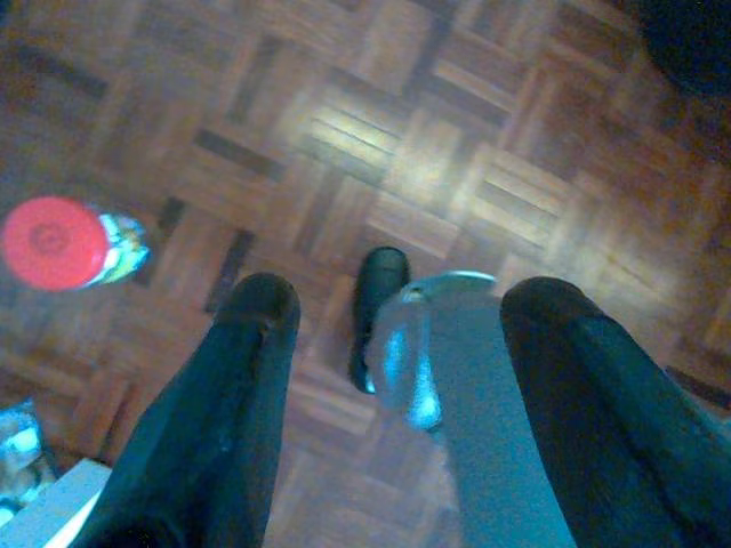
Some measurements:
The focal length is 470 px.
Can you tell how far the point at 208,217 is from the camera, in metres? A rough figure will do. About 0.64 m
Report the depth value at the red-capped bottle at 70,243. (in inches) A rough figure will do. About 19 in
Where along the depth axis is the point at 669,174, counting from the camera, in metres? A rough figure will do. About 0.66 m
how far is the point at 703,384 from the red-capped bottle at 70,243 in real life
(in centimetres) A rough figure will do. About 86 cm
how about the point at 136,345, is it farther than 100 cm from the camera No
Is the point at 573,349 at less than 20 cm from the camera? Yes
